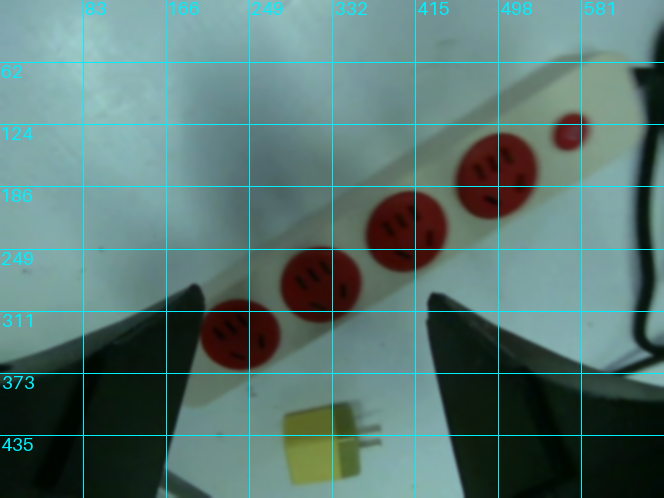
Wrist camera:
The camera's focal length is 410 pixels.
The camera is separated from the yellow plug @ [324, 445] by 23.8 centimetres.
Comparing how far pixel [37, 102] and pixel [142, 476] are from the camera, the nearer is pixel [142, 476].
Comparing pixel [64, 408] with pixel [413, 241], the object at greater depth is pixel [413, 241].
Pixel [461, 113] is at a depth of 19.0 centimetres.
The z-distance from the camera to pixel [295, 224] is 20.1 centimetres.
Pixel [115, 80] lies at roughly 16.1 centimetres from the camera.
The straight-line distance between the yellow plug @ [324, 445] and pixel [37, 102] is 22.2 centimetres.
